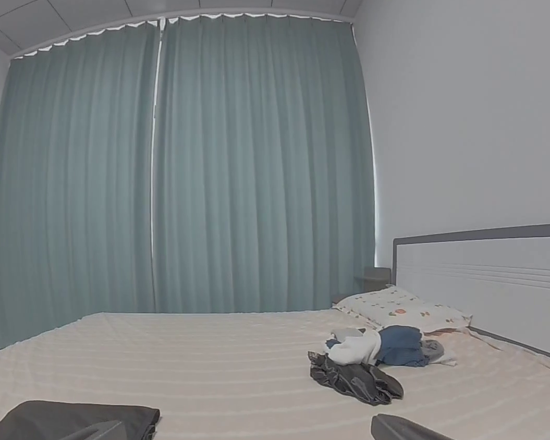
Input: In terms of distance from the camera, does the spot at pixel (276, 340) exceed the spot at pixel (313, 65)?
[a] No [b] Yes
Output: a
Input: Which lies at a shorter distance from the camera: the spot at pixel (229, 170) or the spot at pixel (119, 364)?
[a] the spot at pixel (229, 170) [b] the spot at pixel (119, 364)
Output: b
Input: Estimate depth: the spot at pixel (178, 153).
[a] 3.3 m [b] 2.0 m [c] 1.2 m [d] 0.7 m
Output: b
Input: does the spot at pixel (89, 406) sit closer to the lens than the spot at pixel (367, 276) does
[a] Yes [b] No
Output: a
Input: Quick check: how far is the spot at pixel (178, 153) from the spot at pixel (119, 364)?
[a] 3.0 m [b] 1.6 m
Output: b
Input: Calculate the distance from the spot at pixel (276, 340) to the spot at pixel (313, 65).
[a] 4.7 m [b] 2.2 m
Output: b
